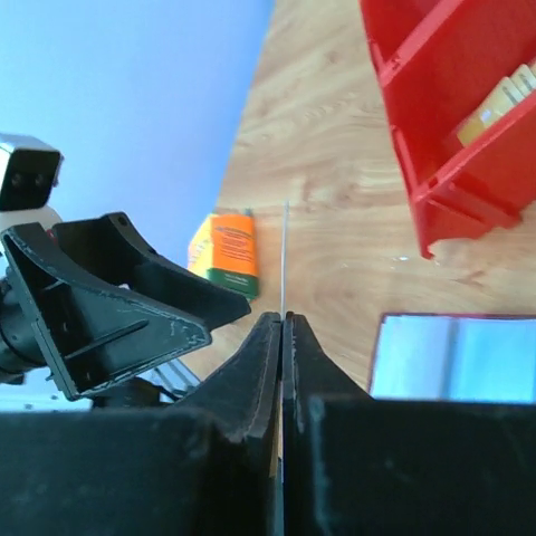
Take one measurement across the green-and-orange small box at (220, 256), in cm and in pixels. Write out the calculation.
Physical size ~ 9.3 cm
Edge pixels: (188, 257), (254, 255)
Size in the image = sqrt((254 - 188)**2 + (257 - 255)**2) = 66 px
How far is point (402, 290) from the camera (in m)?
0.39
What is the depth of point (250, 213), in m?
0.70
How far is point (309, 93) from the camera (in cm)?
64.0
